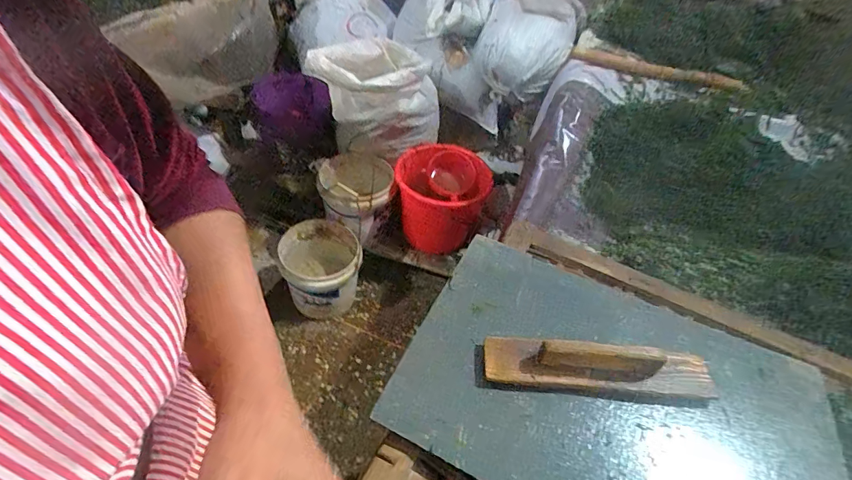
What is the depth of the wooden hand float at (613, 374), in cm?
41.9
